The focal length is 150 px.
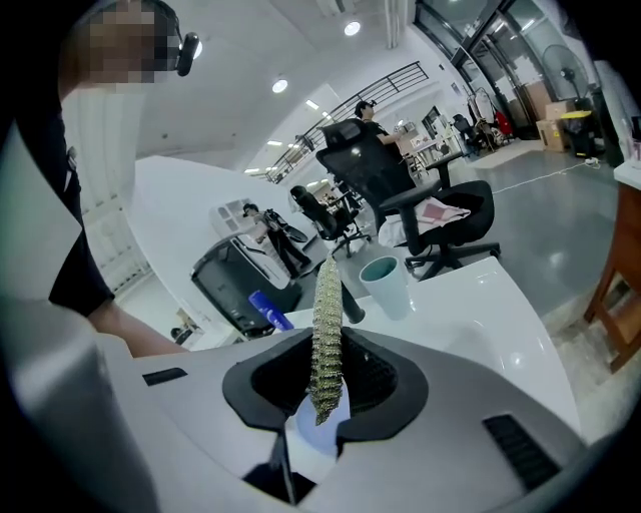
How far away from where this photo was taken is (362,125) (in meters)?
0.753

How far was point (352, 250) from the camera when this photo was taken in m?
2.090

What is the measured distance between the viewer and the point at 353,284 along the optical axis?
1.486 meters

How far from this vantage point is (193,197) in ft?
6.781

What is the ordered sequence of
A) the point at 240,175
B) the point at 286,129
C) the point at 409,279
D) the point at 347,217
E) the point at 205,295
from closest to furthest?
1. the point at 409,279
2. the point at 205,295
3. the point at 347,217
4. the point at 240,175
5. the point at 286,129

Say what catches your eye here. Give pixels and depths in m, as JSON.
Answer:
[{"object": "scrubber", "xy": [327, 322], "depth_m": 0.086}]

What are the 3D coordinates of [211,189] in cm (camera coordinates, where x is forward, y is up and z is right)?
(244.7, 130.7, -231.2)

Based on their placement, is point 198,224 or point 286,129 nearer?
point 198,224

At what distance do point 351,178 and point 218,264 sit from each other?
125.1cm

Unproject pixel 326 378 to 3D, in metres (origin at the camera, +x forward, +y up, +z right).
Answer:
(0.074, -0.072, -0.001)

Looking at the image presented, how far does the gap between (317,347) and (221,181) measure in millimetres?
3900

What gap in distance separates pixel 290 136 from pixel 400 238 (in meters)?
6.293

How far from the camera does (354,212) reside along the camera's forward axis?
200.5 centimetres

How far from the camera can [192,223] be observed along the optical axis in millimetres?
1920

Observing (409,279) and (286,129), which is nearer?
(409,279)

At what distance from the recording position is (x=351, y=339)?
3.22 inches

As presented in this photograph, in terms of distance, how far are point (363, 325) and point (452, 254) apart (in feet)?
2.422

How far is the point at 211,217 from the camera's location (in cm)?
228.3
